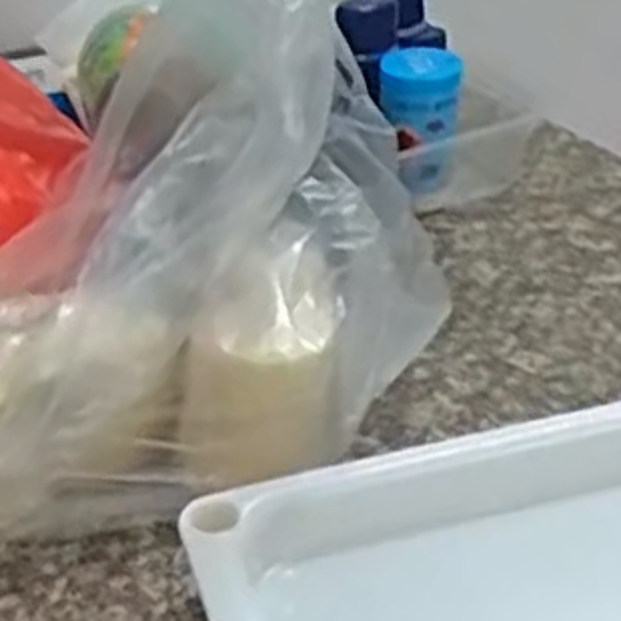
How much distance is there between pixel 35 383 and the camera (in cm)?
48.1

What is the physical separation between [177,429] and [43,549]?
7.9cm

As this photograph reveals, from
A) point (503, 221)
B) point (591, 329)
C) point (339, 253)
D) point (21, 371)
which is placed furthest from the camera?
point (503, 221)

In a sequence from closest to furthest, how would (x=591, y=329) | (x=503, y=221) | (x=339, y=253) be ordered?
1. (x=339, y=253)
2. (x=591, y=329)
3. (x=503, y=221)

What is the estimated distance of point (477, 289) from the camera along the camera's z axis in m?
0.673

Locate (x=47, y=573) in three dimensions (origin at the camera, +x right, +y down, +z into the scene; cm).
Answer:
(-11.1, 11.1, 48.8)

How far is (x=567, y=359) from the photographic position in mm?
612

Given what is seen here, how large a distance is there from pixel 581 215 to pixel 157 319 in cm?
34.5

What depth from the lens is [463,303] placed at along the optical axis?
26.02 inches

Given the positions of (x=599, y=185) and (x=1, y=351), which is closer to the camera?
(x=1, y=351)

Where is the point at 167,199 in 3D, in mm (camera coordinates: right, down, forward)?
(-63, -48, 521)

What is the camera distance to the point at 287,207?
0.528m

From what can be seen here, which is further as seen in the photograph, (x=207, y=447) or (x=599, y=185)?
(x=599, y=185)

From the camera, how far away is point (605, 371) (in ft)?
1.979

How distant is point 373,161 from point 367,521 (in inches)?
7.52

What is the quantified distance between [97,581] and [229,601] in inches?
3.31

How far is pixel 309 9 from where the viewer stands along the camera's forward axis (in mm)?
479

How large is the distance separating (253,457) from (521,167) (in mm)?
372

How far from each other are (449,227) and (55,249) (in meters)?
0.279

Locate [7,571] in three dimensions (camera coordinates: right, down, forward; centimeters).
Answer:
(-12.9, 11.1, 49.0)

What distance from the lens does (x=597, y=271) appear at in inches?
26.96

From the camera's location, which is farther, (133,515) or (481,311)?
(481,311)

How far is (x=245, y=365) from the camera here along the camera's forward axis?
0.499 m
